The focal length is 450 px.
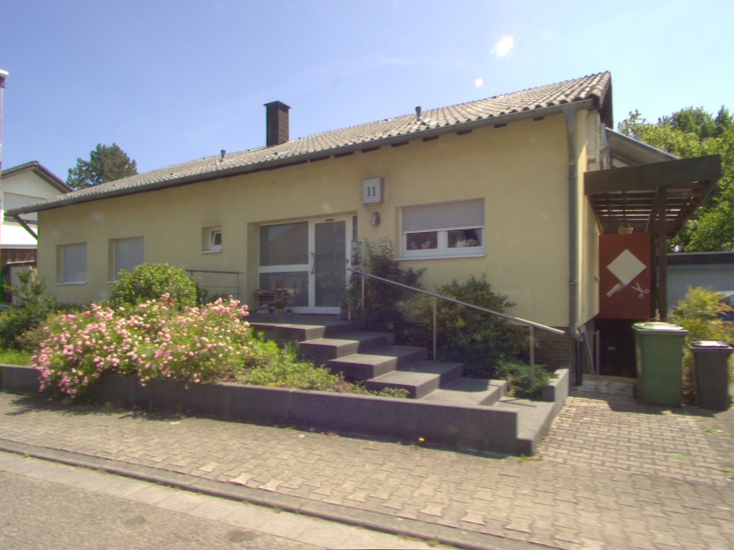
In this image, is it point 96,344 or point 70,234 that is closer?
point 96,344

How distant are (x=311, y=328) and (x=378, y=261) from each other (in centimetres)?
192

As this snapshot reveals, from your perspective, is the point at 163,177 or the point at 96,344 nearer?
the point at 96,344

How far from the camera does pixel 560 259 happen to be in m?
7.05

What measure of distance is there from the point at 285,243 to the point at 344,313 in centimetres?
258

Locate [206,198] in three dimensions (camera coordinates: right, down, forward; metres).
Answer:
(-3.93, -1.79, 11.17)

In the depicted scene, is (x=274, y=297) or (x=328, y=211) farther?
(x=274, y=297)

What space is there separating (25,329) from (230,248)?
478 centimetres

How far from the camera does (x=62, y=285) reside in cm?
1434

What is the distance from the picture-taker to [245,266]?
10.4 m

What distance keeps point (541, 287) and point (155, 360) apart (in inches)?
229

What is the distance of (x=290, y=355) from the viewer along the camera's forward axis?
19.6 ft

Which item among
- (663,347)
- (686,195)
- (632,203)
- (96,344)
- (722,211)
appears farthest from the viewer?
(722,211)

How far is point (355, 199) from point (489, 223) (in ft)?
8.99

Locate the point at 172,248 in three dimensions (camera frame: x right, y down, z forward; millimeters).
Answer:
(-5014, -648, 11724)

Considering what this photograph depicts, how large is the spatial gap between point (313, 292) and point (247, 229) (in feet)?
7.09

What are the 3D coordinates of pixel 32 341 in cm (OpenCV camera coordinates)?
(-658, 127, 898)

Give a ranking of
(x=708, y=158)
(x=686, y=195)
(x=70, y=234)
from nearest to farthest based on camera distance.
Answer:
1. (x=708, y=158)
2. (x=686, y=195)
3. (x=70, y=234)

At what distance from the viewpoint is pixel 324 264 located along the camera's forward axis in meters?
9.74

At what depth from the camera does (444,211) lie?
8189mm

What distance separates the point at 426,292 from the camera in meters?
6.82

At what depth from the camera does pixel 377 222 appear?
856 centimetres

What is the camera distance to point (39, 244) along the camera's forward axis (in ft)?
58.5
